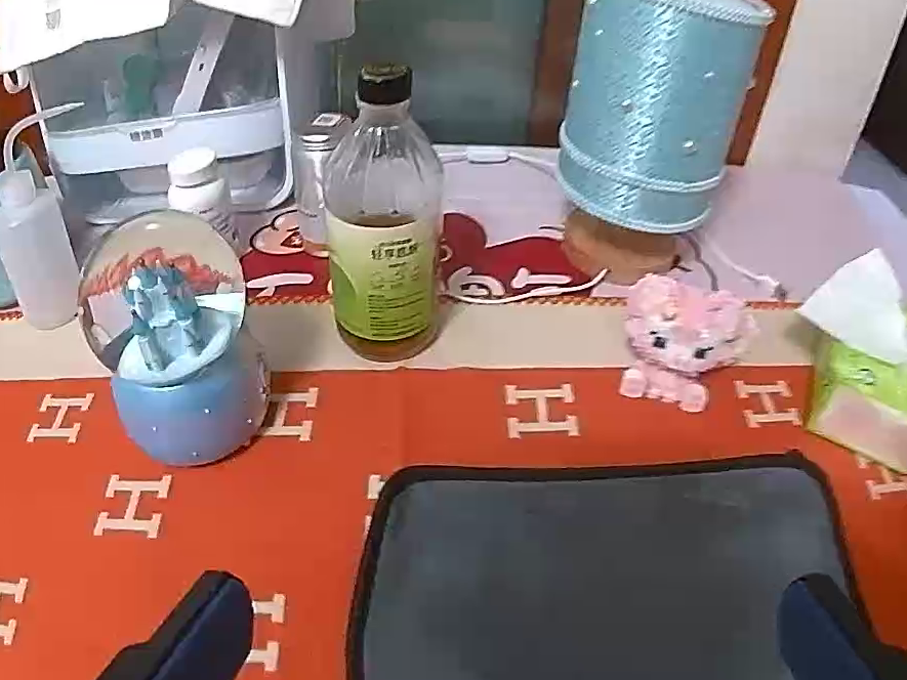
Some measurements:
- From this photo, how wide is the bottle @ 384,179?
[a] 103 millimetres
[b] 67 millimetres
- [b]
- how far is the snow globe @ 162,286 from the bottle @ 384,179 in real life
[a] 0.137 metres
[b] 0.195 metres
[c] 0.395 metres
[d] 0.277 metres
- [a]
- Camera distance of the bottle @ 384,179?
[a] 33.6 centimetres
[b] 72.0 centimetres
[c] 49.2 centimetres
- [a]
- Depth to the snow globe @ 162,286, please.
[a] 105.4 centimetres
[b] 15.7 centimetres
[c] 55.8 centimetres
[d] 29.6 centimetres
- [d]
